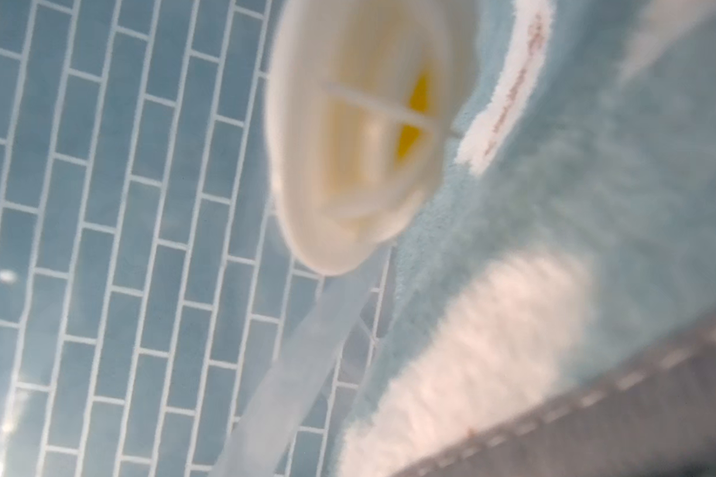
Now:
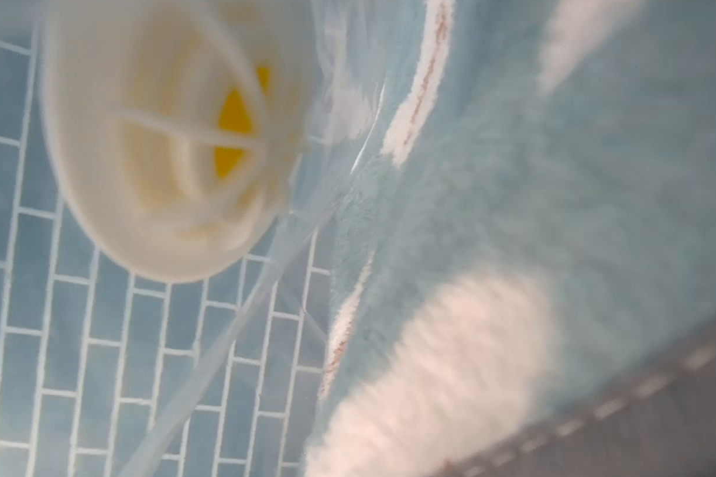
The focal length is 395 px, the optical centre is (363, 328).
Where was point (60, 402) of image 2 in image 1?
[171, 421]
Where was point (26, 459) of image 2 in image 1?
[147, 474]
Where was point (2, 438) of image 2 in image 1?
[128, 453]
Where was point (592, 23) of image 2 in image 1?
moved
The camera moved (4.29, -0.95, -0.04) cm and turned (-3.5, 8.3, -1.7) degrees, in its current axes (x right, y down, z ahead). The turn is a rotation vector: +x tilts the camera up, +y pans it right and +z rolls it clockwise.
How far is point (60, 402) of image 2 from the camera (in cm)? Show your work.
Same point in image 1: (171, 421)
Lens distortion: small
Without the rotation = (171, 421) rotated by (3.5, -8.3, 1.7) degrees = (95, 396)
Disparity in x = 95 − 60 = 35 px
Pixels from centre = 95 − 363 = -268 px
Depth = (focal length × move right − pixels from centre × move ahead) / disparity = (395 × 4.29 − (-268) × (-0.04)) / 35 = (1694.55 − 10.72) / 35 = 1683.83 / 35 = 48.1 cm
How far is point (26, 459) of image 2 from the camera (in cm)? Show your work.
Same point in image 1: (147, 474)
Lens distortion: small, but non-square pixels can throw off triangulation
Estimated depth ≈ 46.9 cm
